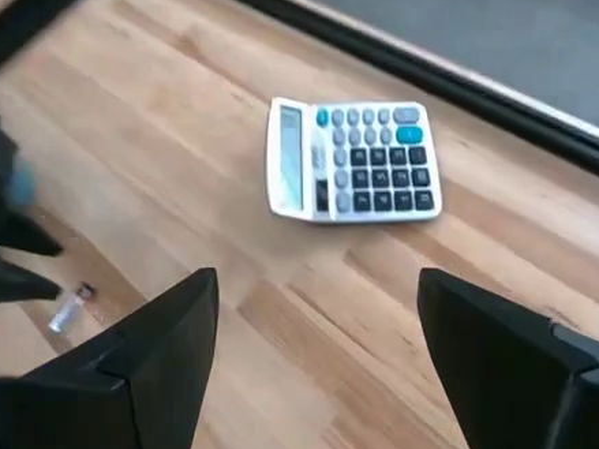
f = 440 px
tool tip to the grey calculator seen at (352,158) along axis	0.283 m
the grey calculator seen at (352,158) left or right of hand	Right
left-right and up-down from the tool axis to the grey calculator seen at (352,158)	0.049 m to the right, 0.038 m down
